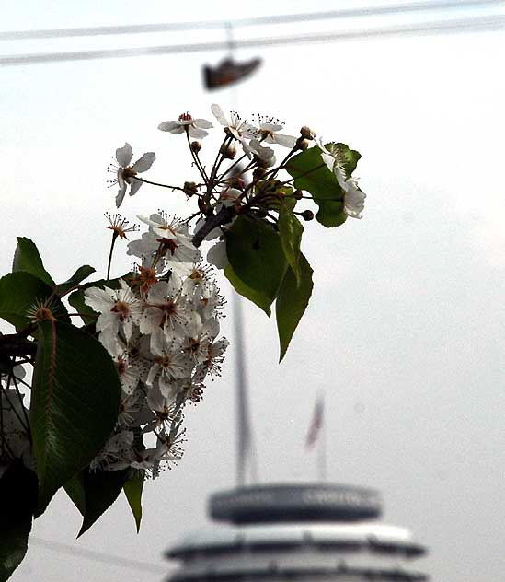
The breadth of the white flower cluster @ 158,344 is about 5cm.
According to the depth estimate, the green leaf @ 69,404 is 65cm from the camera.
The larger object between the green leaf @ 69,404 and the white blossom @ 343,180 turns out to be the green leaf.
